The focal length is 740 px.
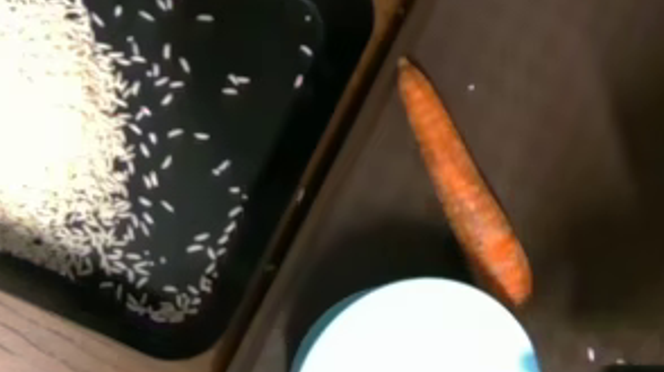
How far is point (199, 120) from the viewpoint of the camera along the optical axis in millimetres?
334

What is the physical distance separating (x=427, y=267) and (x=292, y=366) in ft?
0.28

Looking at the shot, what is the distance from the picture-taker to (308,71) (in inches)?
13.85

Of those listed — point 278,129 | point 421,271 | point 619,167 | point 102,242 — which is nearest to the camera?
point 102,242

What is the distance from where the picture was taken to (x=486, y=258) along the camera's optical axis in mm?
358

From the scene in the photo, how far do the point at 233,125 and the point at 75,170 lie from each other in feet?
0.24

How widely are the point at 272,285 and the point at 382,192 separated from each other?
0.234 feet

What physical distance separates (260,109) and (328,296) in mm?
95

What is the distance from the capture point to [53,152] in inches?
12.29

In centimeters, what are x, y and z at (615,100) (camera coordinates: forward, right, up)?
(40.8, 15.2, 4.7)

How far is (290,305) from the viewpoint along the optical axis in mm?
349

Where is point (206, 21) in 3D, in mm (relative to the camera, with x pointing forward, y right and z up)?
(335, -59, 77)

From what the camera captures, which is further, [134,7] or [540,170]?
[540,170]

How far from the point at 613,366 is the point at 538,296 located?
0.06 metres

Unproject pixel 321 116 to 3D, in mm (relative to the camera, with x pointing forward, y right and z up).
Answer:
(336, -5, 32)

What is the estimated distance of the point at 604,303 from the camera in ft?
1.34

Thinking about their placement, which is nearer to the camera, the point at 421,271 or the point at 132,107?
the point at 132,107

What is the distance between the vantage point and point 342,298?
1.172 feet

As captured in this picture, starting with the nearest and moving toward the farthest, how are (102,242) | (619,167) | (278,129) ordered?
(102,242)
(278,129)
(619,167)

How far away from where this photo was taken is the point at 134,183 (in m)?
0.33

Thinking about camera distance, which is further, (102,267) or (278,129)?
(278,129)

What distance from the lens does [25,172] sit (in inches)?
12.16
